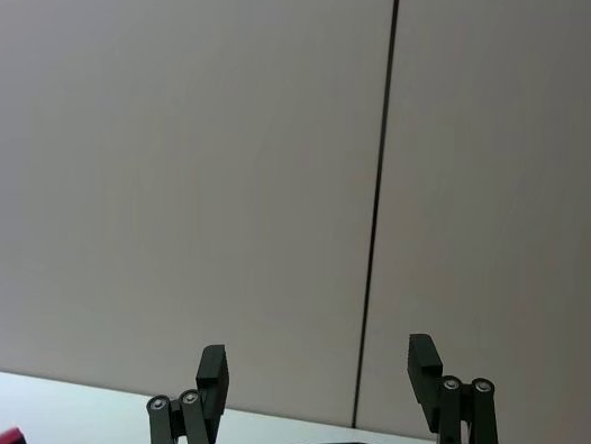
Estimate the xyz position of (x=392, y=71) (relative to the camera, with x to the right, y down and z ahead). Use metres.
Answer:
(0.089, -0.137, 0.398)

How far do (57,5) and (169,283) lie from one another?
30.1 centimetres

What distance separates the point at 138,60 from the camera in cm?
43.6

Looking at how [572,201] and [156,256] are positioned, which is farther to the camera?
[156,256]

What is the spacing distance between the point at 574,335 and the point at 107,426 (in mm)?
522

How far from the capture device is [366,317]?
1.543 ft

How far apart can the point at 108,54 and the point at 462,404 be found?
1.460 feet

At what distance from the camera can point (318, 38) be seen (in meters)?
0.40

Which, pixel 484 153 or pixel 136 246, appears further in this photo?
pixel 136 246

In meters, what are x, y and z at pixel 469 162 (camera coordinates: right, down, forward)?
(0.163, -0.056, 0.408)

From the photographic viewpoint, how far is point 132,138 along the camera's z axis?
1.508 feet

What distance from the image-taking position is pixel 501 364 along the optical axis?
1.491 feet

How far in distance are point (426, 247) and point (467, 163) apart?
0.09m

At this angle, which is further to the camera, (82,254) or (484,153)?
(82,254)

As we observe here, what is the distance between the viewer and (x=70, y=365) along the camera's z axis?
0.55m

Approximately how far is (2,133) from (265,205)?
0.30m

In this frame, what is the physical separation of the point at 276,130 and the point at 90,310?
310mm

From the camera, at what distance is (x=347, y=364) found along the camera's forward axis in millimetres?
488

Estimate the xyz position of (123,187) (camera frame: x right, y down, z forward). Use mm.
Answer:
(-183, -37, 476)

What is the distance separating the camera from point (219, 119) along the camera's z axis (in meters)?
0.44

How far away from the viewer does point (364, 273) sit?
0.46 m
